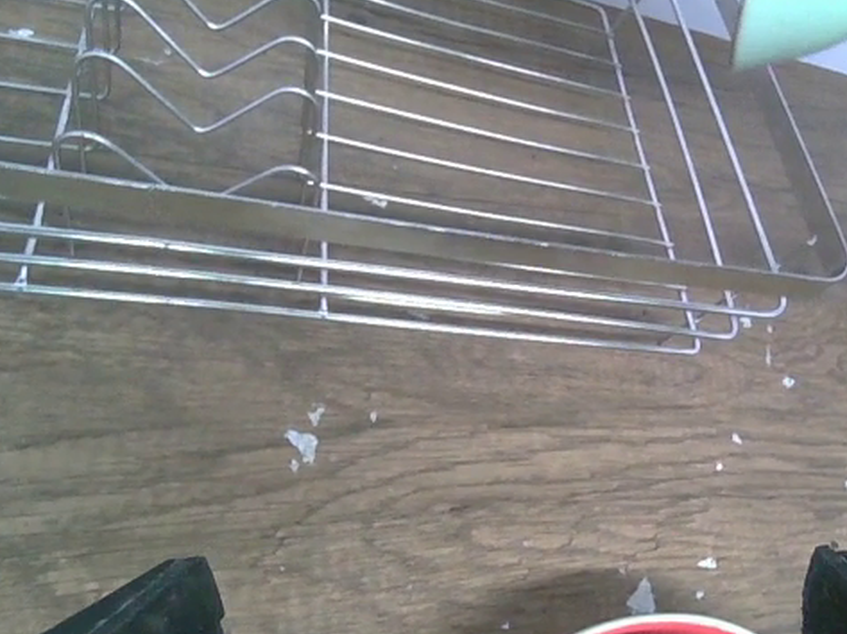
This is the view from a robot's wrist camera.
**Say whether the rack located at (303,111) is less than 20 inches from the pincer tips. Return JSON.**
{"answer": true}

